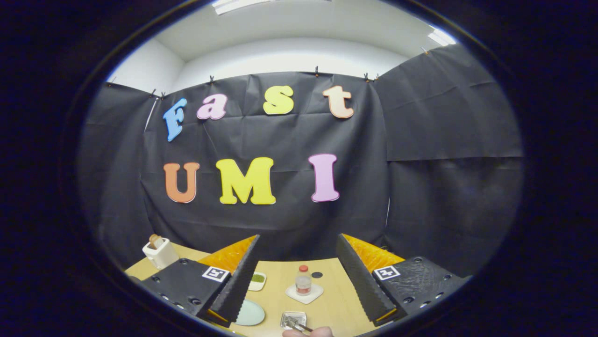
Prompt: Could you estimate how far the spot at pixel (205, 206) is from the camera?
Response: 73.5 centimeters

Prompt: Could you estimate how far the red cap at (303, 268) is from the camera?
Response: 38.3 centimeters

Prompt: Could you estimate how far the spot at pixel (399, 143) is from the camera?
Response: 77.2 centimeters

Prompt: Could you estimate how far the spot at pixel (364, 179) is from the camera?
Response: 85.7 centimeters

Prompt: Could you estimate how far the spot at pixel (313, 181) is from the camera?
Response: 82.5 centimeters

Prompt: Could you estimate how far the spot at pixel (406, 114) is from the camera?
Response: 68.1 centimeters

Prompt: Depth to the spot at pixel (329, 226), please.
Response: 83.9 centimeters

